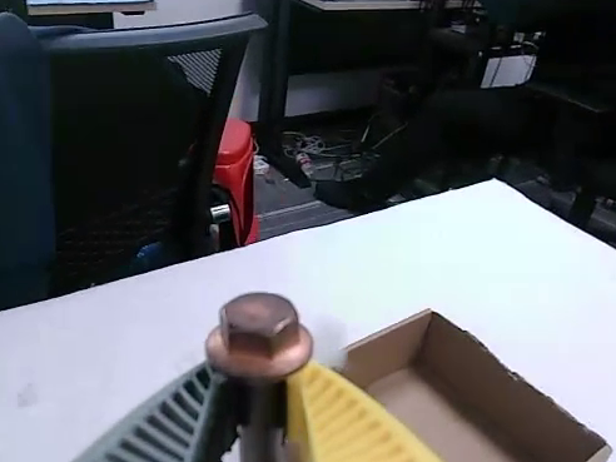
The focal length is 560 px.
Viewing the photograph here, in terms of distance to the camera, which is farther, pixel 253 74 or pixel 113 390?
pixel 253 74

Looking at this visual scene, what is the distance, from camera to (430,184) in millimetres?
2168

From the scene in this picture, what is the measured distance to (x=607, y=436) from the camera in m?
0.472

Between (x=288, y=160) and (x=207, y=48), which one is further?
(x=288, y=160)

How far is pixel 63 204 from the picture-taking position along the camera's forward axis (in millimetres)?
654

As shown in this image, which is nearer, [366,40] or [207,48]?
[207,48]

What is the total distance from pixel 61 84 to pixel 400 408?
42.8 centimetres

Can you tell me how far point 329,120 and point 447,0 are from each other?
0.774m

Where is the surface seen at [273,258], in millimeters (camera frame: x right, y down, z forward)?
(-38, 30, 616)

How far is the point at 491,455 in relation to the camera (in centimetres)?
43.4

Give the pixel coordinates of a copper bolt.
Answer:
(259,334)

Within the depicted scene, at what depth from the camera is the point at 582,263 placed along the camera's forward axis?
685 mm

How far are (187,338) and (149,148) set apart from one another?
0.316 metres

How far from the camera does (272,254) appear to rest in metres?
0.623

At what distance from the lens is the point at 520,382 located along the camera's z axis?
42.5 centimetres

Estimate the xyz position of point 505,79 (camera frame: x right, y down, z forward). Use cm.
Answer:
(81.0, -62.2, 237.4)

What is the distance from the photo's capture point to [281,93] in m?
2.415

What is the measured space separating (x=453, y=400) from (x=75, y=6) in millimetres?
1381
